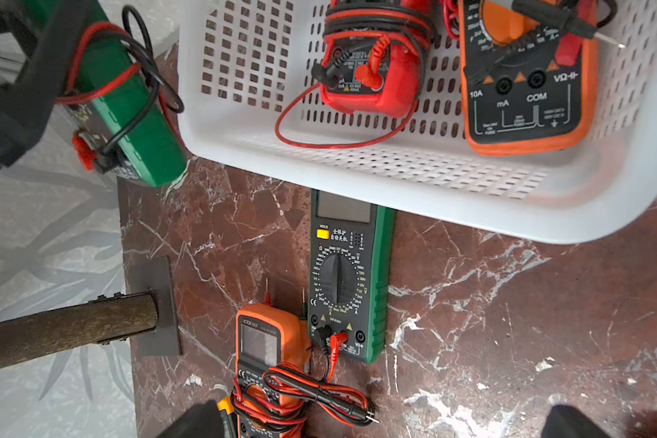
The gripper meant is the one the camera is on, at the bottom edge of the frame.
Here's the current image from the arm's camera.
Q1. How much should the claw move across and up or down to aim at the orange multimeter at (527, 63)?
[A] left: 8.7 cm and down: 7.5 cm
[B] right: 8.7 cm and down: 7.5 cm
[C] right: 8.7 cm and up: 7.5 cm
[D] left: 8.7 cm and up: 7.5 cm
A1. [C]

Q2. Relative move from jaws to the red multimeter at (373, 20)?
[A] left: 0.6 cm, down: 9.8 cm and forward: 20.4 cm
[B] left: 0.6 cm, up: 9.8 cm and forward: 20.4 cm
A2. [B]

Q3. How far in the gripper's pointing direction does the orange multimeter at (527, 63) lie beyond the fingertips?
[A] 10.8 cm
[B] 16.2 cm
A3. [B]

